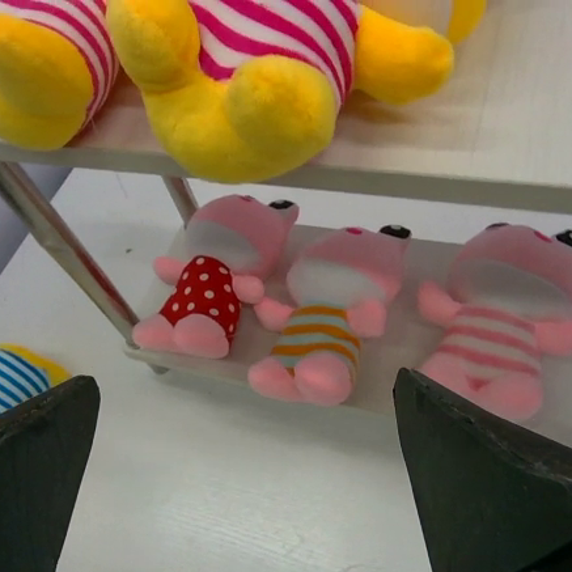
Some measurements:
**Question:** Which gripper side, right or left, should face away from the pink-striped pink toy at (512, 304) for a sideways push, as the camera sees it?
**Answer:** Left.

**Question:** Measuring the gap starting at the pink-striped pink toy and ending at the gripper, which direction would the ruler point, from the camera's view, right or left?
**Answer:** Left.

